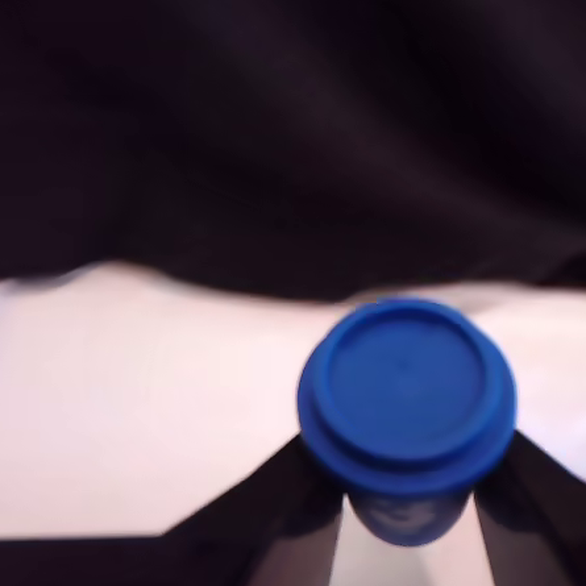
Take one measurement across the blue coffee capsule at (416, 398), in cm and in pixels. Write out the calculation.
Physical size ≈ 3.1 cm
Edges: (341, 484), (479, 328)
Size in the image = √((479 − 341)² + (484 − 328)²) = 208 px
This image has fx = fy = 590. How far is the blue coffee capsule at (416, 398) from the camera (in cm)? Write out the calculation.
Depth = focal length × physical size ÷ size in the image = 590 × 3.1 ÷ 208 = 8.8 cm
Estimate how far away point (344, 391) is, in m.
0.087
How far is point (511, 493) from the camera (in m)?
0.093
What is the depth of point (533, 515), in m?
0.084
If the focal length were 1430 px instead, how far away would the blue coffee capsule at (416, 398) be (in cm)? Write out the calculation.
Depth = focal length × physical size ÷ size in the image = 1430 × 3.1 ÷ 208 = 21.3 cm
